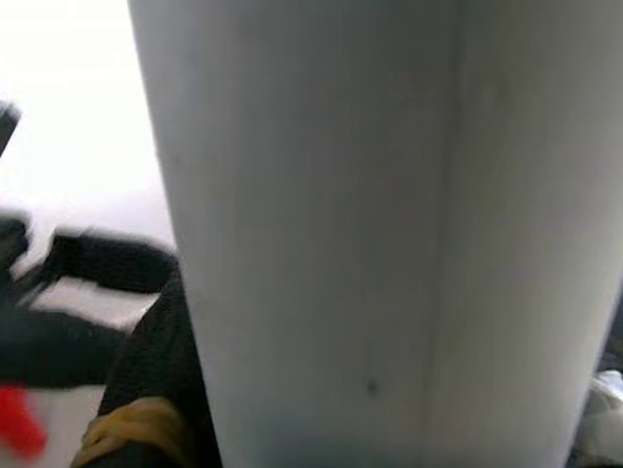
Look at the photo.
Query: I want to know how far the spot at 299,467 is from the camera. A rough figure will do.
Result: 64 mm
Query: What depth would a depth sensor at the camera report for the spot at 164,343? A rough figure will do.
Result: 71 mm
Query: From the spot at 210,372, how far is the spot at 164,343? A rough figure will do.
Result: 10 mm
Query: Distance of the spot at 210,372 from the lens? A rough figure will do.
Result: 66 mm
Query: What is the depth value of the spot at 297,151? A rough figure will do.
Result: 47 mm
